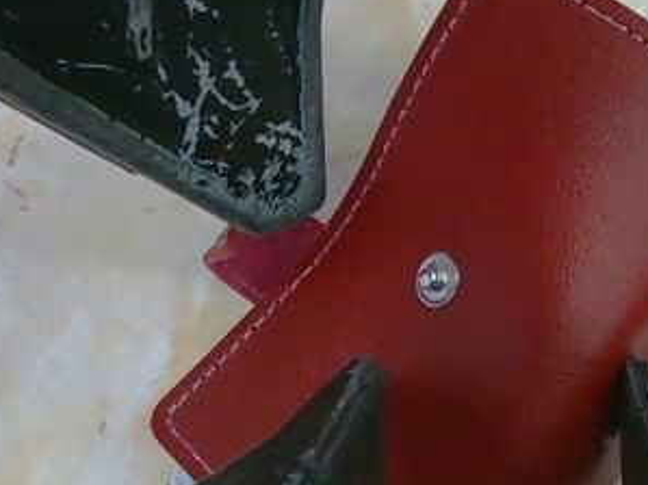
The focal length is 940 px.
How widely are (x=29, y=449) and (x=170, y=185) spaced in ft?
0.361

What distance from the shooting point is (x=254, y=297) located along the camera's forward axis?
6.53 inches

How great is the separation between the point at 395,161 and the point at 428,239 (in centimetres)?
1.5

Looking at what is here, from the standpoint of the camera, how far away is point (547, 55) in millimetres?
146

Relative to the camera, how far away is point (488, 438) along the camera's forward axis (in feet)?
0.463

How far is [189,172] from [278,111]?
0.014 m

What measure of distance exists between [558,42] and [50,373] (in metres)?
0.129

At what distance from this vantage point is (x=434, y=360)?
147 mm

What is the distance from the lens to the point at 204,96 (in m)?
0.114

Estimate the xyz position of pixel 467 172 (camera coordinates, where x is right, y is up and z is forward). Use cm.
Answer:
(2.3, 1.1, 15.0)

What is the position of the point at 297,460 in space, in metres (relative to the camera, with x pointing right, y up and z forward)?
(-0.002, -0.024, 0.103)

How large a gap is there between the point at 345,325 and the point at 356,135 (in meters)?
0.061

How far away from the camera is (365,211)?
0.519 ft

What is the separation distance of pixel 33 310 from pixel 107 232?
23 mm

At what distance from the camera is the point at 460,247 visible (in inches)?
5.84

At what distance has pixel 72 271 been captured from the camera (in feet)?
0.719

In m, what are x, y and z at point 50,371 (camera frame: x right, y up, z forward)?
(-0.056, -0.027, 0.211)

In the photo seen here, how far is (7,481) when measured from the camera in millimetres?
204
